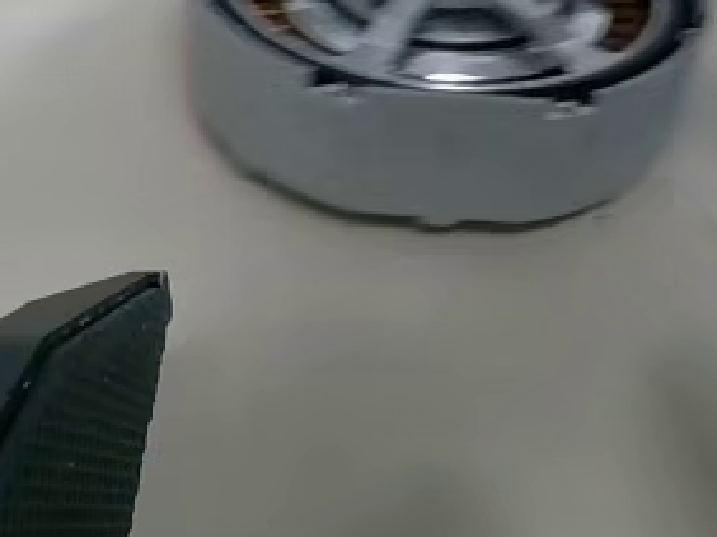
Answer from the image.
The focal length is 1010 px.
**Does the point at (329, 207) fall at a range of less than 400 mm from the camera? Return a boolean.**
True

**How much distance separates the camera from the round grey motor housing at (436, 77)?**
It's about 161 mm away.

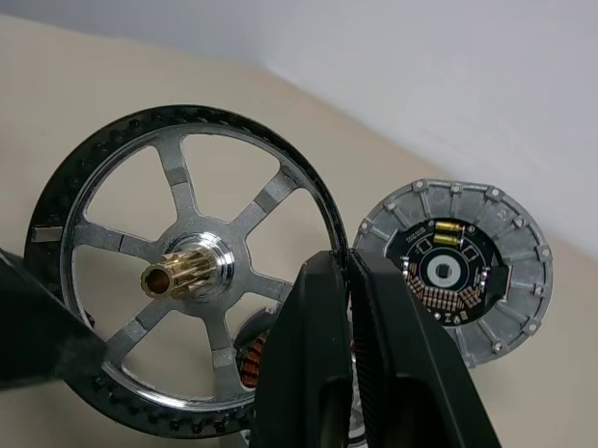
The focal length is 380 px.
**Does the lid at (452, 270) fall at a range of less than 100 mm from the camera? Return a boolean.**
False

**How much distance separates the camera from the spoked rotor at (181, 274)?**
It's about 86 mm away.

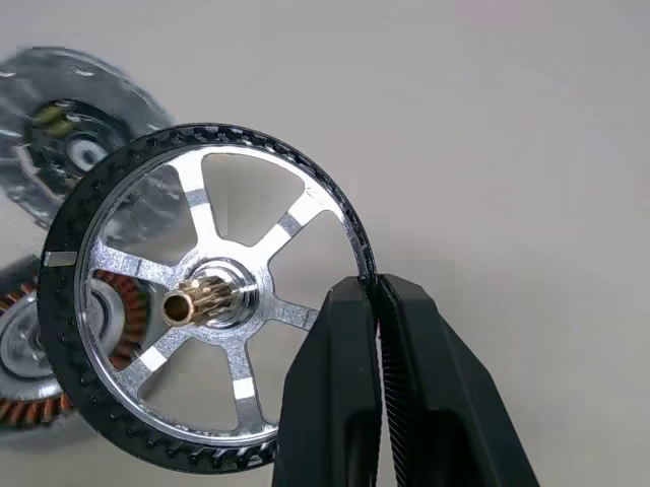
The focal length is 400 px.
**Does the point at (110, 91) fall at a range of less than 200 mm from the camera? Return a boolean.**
True

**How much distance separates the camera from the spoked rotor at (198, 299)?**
It's about 89 mm away.

